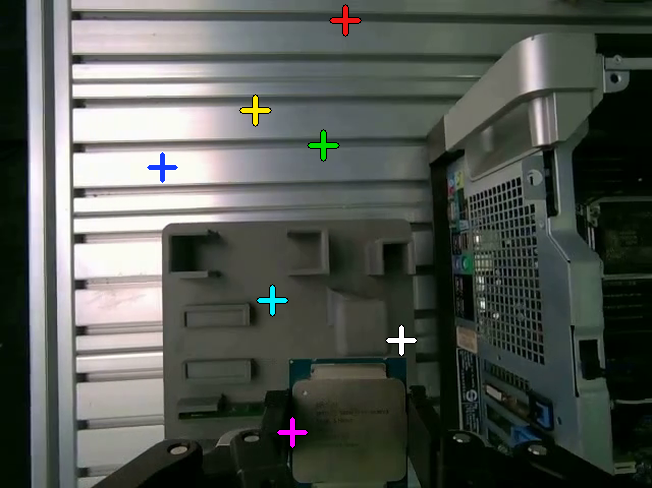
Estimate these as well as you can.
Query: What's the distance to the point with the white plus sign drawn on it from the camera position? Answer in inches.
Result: 14.1
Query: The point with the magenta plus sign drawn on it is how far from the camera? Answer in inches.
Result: 5.8
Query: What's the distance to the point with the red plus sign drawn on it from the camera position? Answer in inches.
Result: 14.7
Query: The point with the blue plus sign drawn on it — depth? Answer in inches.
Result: 14.0
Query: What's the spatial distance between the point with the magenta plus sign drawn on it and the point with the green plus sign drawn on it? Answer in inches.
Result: 10.8
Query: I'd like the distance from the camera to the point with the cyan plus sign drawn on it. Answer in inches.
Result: 13.8
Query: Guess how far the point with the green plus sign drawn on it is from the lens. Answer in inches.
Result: 14.5
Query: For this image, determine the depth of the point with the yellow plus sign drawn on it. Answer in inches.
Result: 14.3
